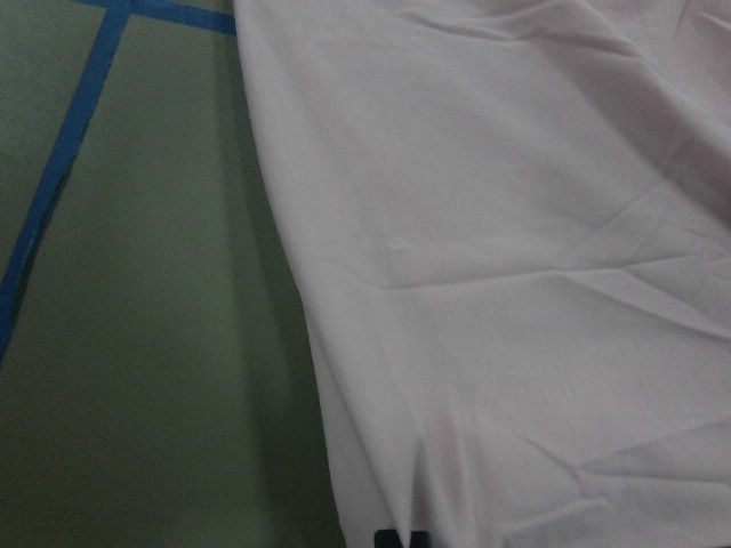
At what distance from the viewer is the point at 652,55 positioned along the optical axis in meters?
0.259

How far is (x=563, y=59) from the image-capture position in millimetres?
252

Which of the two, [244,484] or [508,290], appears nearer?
[244,484]

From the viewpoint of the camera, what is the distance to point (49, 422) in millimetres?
184

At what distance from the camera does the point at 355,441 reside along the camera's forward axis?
6.90 inches

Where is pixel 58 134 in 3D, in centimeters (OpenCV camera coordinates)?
(-12.4, -5.8, 21.4)

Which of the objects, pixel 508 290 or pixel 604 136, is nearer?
pixel 508 290

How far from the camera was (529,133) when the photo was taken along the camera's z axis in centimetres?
23.9

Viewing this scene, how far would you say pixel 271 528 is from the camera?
183 millimetres

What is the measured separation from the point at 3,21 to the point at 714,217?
321 mm

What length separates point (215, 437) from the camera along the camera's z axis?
18.9cm

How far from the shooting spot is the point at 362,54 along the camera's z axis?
0.789ft

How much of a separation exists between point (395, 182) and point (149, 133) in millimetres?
104

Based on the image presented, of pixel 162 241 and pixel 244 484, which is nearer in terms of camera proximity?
pixel 244 484

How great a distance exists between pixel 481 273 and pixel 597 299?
5.0 centimetres

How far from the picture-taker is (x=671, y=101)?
251 mm

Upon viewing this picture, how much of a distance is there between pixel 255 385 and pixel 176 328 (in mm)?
37

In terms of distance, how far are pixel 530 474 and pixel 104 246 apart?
0.182m

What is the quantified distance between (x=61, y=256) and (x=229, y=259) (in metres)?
0.062

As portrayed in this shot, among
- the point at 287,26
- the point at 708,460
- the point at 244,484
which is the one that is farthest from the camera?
the point at 287,26

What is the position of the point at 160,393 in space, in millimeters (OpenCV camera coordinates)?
(-74, 42, 191)

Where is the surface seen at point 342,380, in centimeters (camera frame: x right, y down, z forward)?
(-0.8, 3.6, 18.3)

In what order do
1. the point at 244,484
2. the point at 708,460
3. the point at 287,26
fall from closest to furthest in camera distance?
the point at 244,484
the point at 708,460
the point at 287,26
